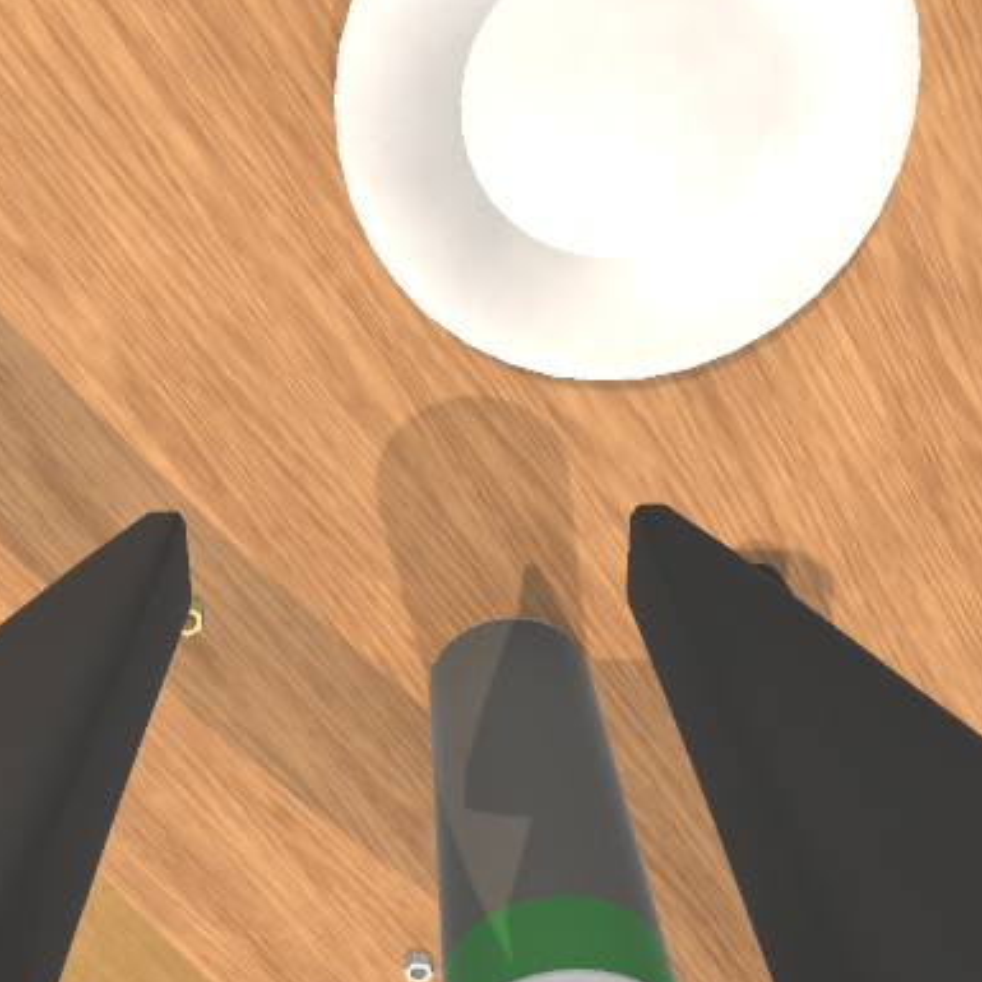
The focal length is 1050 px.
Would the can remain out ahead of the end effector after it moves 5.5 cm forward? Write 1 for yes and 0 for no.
1
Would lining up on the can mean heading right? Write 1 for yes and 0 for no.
1
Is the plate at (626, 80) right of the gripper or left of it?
right
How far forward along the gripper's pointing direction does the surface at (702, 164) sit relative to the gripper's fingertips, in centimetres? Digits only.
18.4
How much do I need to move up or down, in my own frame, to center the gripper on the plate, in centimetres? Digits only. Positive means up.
3.6
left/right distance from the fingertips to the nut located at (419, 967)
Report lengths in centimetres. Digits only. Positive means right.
0.5
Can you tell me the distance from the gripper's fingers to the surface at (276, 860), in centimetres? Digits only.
30.8
